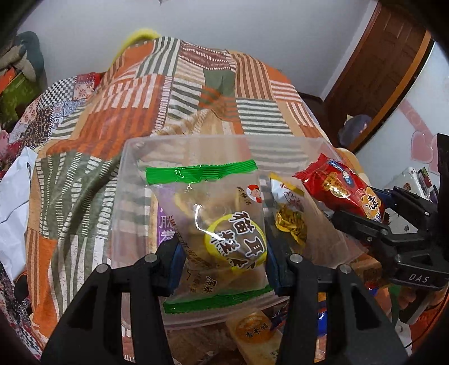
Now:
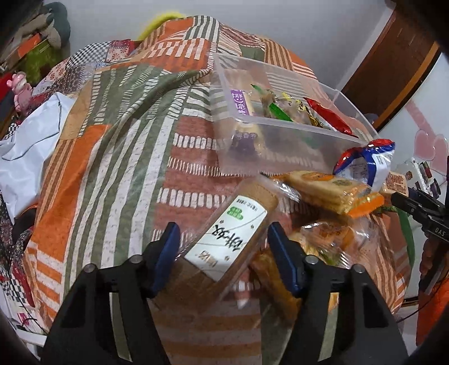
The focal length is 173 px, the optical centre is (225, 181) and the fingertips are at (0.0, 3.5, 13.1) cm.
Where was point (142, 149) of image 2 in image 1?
[83, 279]
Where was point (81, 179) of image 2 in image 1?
[51, 293]
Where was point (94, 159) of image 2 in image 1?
[53, 279]
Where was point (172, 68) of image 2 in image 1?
[106, 145]
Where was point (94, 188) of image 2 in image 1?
[62, 299]
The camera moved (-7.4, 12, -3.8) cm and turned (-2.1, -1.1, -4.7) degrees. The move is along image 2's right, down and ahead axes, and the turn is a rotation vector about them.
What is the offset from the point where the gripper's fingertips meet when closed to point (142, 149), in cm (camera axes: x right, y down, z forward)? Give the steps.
Match in image 1: (83, 279)
Lens distortion: too large to triangulate
Depth ~ 16.1 cm
Right of the camera ~ -8.5 cm
Down from the camera ~ -3.2 cm
Offset = (right, down, depth) - fingertips = (-8.5, -3.2, 16.1) - (0.0, 3.5, 13.1) = (-8.5, -6.7, 3.0) cm
Between the fingers? no
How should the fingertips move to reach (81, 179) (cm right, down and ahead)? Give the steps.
Match in image 1: (51, 293)
Lens distortion: too large to triangulate
Depth ~ 13.6 cm
Right of the camera ~ -15.1 cm
Down from the camera ~ -0.2 cm
Offset = (right, down, depth) - fingertips = (-15.1, -0.2, 13.6) - (0.0, 3.5, 13.1) = (-15.1, -3.7, 0.5) cm
Between the fingers? no
